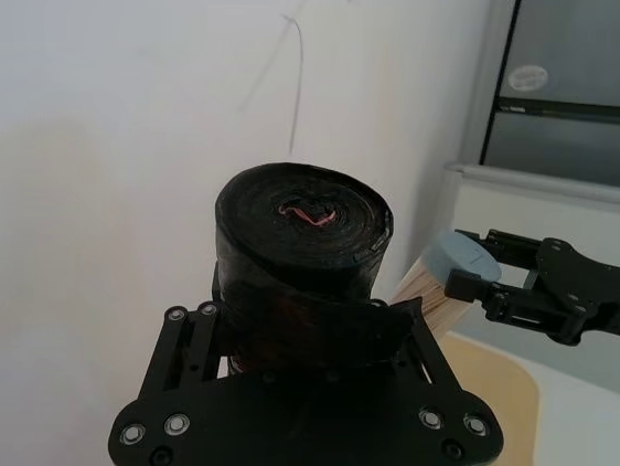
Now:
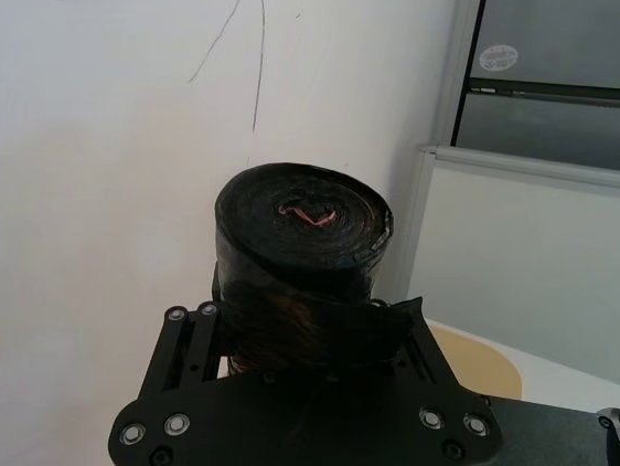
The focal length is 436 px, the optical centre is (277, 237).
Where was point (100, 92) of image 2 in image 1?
[163, 125]
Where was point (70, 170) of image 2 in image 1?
[136, 191]
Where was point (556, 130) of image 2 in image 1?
[586, 150]
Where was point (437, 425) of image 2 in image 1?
on the gripper
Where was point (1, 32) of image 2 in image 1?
[93, 82]
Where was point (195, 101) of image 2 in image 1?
[240, 129]
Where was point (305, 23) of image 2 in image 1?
[338, 56]
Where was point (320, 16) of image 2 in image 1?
[353, 48]
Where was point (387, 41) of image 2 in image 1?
[416, 66]
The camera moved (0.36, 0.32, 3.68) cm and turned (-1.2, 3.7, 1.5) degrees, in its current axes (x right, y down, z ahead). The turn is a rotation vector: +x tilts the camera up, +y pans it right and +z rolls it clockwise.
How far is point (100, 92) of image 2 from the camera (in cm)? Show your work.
Match in image 1: (163, 125)
Lens distortion: small
Without the rotation = (163, 125) rotated by (1.2, -3.7, -1.5) degrees = (129, 116)
Disparity in x = 129 − 100 = 29 px
Pixels from centre = 129 − 277 = -148 px
Depth = (focal length × move right − pixels from centre × move ahead) / disparity = (436 × 0.36 − (-148) × 3.68) / 29 = (156.96 − (-544.64)) / 29 = 701.6 / 29 = 24.2 cm
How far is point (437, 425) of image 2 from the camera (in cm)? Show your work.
Match in image 1: it moves with the camera, so can't triangulate
Depth ≈ 11.4 cm
